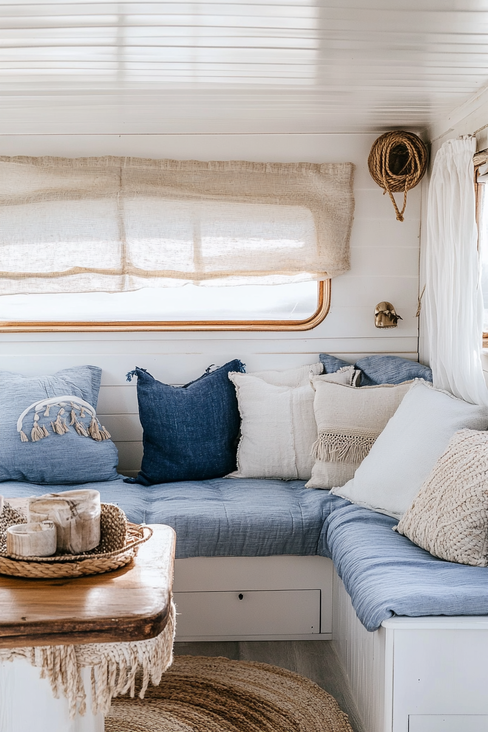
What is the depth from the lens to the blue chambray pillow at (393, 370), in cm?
333.0
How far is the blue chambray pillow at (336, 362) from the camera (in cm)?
346.7
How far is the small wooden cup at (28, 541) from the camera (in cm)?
153.8
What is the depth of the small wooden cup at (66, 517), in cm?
158.4
